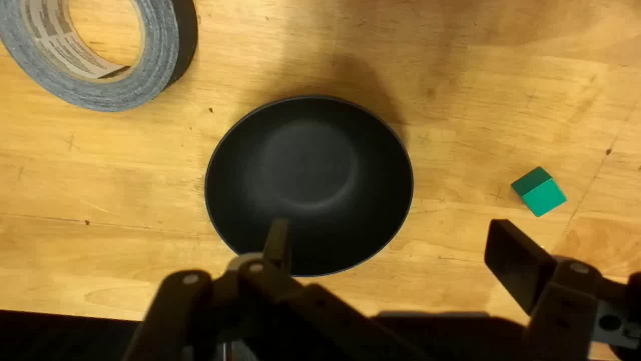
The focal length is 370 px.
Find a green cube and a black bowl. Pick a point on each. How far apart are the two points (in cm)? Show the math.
Green cube: at (542, 195), depth ≈ 36.1 cm
Black bowl: at (310, 165), depth ≈ 35.9 cm
Difference in the image plane ≈ 22.9 cm
Depth difference = 36.1 - 35.9 = 0.2 cm
Straight-line distance = √(difference in the image plane² + depth difference²) = √(22.9² + 0.2²) = 22.9 cm
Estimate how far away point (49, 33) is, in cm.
27.5
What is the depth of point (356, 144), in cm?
34.5
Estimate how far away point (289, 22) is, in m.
0.301
